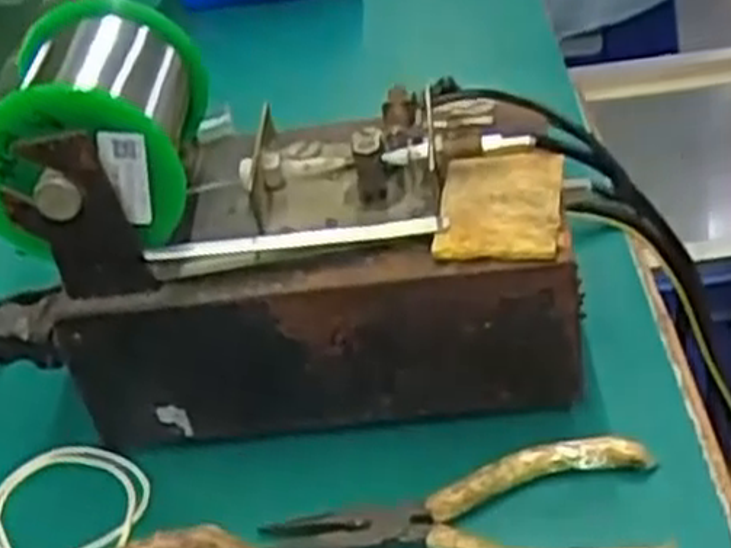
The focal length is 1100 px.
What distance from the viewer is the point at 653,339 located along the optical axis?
446 mm

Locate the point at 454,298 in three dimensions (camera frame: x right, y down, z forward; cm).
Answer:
(3.0, 0.8, 37.0)

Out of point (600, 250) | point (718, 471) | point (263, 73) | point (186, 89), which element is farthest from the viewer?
point (263, 73)

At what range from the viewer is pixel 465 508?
14.43 inches

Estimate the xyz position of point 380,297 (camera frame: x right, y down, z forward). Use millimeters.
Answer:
(5, 8, 371)

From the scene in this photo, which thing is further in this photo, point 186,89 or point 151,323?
point 186,89

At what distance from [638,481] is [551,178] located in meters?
0.110

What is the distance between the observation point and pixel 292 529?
372 millimetres

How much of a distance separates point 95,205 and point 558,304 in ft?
0.514

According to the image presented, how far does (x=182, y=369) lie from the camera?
390 millimetres

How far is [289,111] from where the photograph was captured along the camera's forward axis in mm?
823

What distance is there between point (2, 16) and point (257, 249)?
52.5 centimetres

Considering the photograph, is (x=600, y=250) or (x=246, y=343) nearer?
(x=246, y=343)

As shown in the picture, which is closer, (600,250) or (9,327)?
(9,327)

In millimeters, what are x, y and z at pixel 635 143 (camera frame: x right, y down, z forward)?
(312, -151, 1252)

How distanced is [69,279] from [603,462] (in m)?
0.192

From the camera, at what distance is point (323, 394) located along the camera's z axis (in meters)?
0.397

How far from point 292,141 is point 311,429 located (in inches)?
4.40

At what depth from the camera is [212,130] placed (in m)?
0.454

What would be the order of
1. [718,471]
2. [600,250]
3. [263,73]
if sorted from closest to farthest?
1. [718,471]
2. [600,250]
3. [263,73]

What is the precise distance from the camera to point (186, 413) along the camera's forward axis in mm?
402

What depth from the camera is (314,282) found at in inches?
14.62

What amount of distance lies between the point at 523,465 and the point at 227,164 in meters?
0.178
